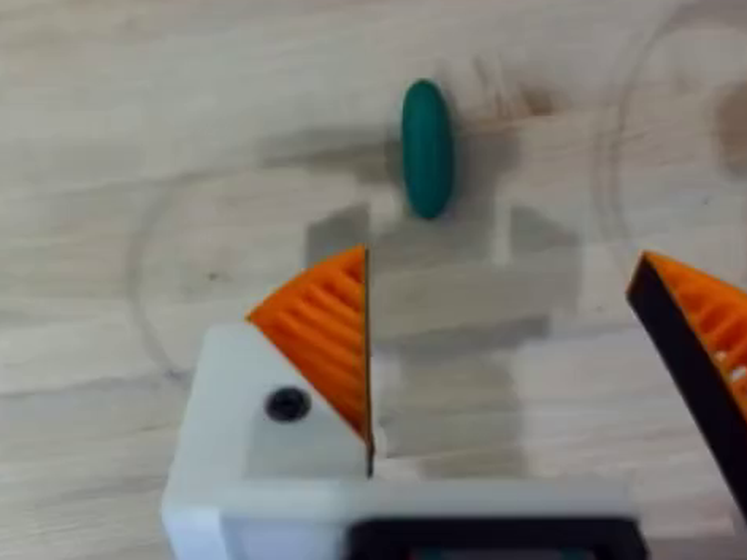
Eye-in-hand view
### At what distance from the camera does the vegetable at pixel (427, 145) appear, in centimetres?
37.6 cm

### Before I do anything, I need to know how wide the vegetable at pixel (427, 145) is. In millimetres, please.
36 mm

